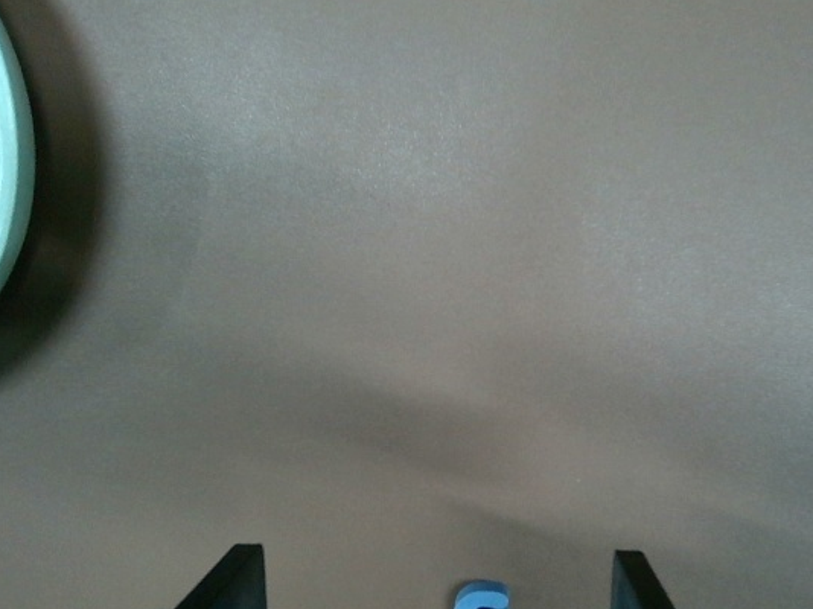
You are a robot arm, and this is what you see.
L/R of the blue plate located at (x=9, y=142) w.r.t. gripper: left
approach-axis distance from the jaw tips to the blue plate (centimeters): 4.0
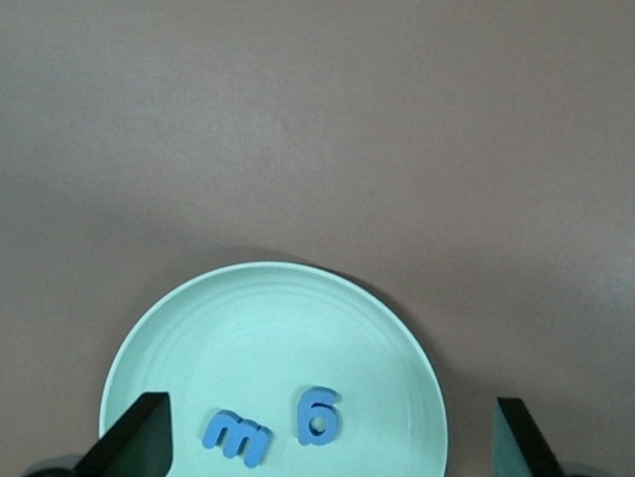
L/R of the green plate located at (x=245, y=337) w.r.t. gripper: left
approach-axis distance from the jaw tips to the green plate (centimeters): 16.6
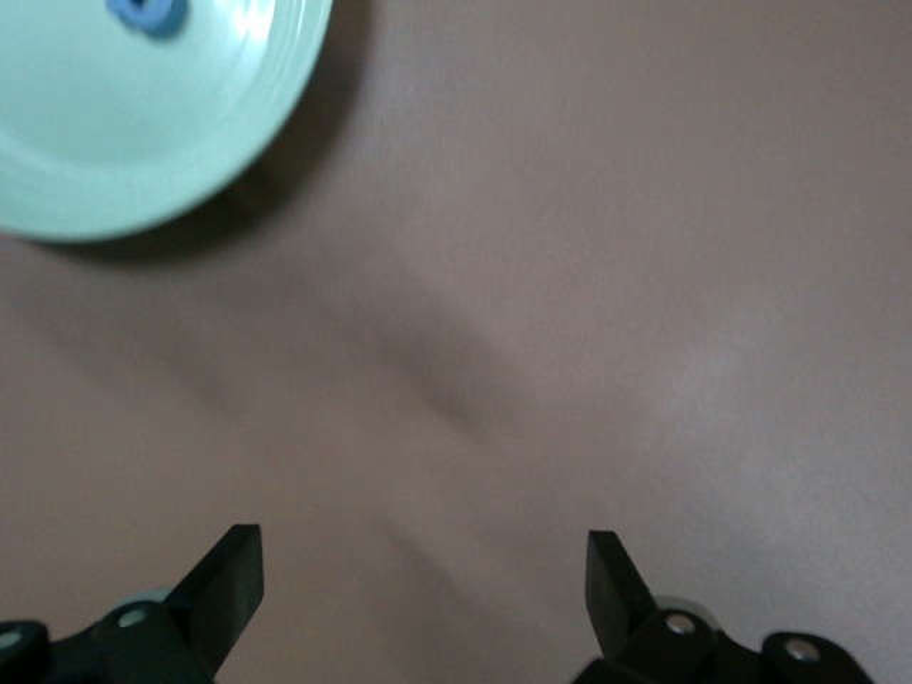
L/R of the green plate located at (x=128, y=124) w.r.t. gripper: left
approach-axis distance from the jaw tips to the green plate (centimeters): 5.9
